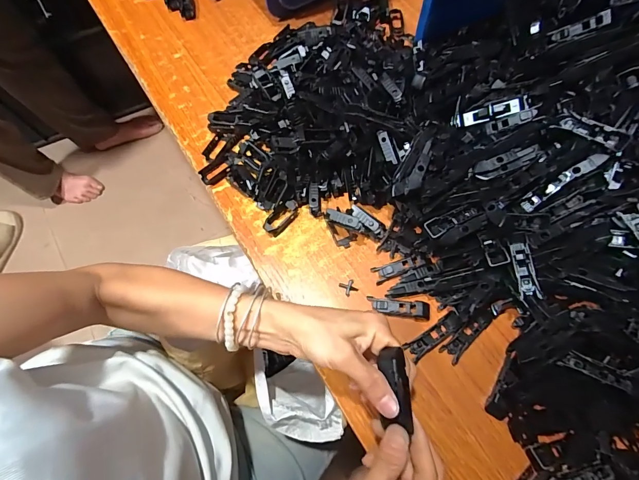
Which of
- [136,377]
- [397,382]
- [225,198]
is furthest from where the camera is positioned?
[225,198]

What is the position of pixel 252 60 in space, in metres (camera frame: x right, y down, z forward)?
(-0.102, -0.273, 0.523)

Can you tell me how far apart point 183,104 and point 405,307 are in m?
0.425

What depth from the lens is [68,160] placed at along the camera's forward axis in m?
1.187

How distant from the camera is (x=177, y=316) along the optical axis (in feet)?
1.033

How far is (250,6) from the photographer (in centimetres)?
57.8

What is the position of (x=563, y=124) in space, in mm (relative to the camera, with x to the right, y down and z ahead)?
(260, -122, 365)

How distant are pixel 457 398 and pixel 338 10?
586mm

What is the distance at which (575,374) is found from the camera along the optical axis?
12.35 inches

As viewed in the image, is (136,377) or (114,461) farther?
(136,377)

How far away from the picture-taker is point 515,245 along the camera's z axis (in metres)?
0.354

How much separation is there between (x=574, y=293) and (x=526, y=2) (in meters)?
0.349

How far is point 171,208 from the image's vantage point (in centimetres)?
113.9

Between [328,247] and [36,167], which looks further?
[36,167]

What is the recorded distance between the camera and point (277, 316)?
0.294 metres

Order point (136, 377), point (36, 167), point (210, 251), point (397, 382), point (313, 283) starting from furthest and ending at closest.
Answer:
point (36, 167), point (210, 251), point (313, 283), point (136, 377), point (397, 382)

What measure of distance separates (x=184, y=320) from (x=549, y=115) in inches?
17.80

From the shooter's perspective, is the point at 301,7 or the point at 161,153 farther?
the point at 161,153

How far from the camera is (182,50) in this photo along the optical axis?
21.62 inches

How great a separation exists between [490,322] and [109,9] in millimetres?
769

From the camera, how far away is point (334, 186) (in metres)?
0.429

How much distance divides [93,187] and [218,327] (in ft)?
3.503

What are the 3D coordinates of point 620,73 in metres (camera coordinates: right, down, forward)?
(0.314, -0.174, 0.358)
